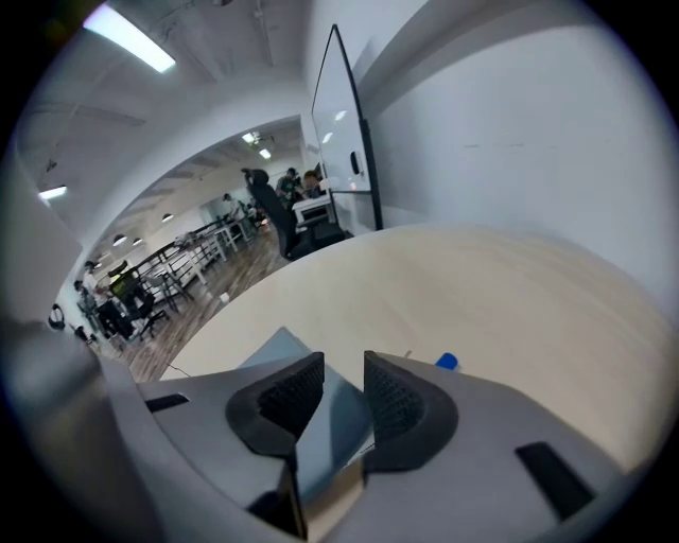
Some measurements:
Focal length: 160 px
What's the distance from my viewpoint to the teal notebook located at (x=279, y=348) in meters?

Around 0.17 metres.

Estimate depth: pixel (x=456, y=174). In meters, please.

Around 0.56 metres.

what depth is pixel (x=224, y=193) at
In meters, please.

Around 4.49 metres.

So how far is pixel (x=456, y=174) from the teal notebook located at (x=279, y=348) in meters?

Around 0.89 metres.

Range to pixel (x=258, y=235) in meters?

Around 5.34 metres.

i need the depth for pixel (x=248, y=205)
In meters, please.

Around 4.96 metres.

